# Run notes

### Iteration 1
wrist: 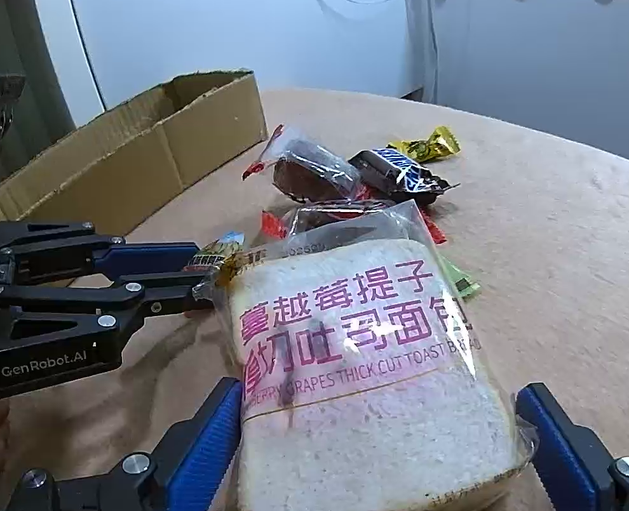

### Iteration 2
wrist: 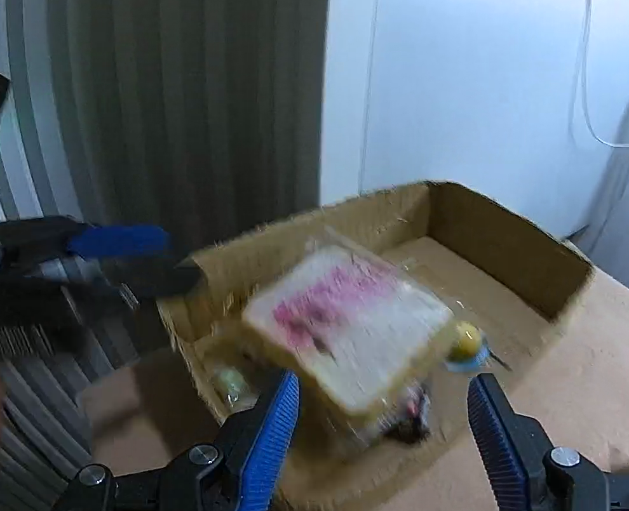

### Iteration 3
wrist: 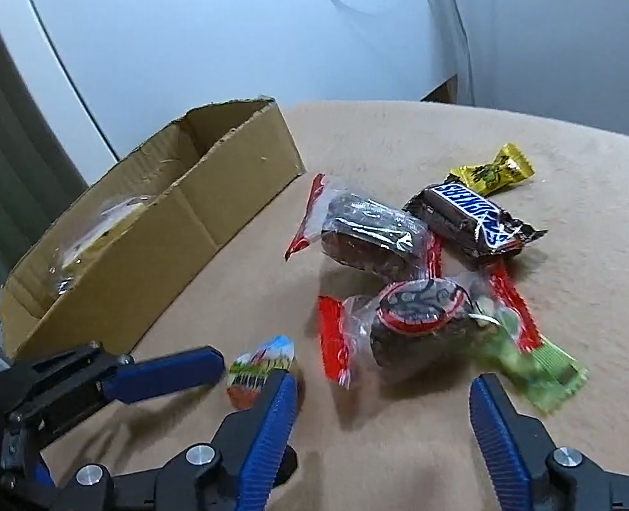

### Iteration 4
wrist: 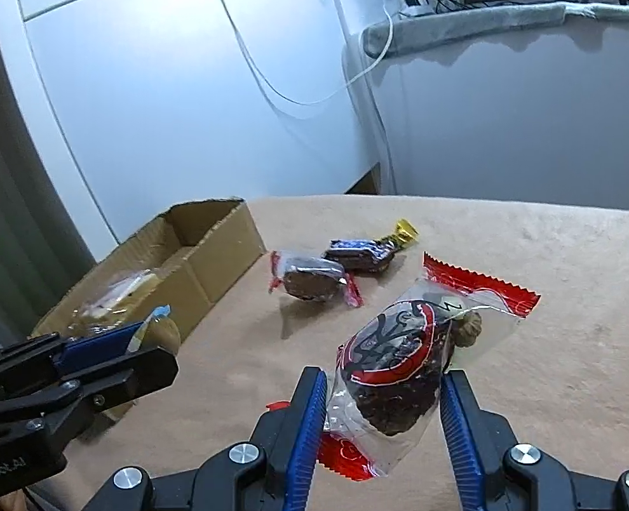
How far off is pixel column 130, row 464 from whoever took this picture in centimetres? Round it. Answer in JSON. {"estimate_cm": 24}
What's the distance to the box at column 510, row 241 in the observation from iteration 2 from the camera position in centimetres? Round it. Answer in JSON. {"estimate_cm": 29}
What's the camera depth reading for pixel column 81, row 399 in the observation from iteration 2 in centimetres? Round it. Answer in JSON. {"estimate_cm": 23}
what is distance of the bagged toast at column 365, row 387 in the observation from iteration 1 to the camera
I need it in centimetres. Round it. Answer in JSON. {"estimate_cm": 10}
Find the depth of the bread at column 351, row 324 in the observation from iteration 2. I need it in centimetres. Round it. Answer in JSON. {"estimate_cm": 20}
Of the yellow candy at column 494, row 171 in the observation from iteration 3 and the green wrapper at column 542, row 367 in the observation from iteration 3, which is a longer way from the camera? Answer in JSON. {"estimate": "yellow candy"}
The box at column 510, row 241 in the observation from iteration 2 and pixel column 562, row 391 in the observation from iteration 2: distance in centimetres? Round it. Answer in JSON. {"estimate_cm": 13}
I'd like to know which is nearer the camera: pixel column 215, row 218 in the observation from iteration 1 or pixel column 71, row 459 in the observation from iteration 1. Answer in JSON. {"estimate": "pixel column 71, row 459 in the observation from iteration 1"}
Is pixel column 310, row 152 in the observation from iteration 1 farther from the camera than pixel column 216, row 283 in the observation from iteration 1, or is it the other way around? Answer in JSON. {"estimate": "pixel column 310, row 152 in the observation from iteration 1"}
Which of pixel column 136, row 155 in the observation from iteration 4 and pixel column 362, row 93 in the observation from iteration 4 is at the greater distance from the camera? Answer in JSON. {"estimate": "pixel column 362, row 93 in the observation from iteration 4"}
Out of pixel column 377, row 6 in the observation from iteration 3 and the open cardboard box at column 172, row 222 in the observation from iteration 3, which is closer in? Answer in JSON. {"estimate": "open cardboard box at column 172, row 222 in the observation from iteration 3"}
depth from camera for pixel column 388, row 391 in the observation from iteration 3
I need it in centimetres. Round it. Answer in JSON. {"estimate_cm": 15}
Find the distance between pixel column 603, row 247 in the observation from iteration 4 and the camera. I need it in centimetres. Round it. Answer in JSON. {"estimate_cm": 26}
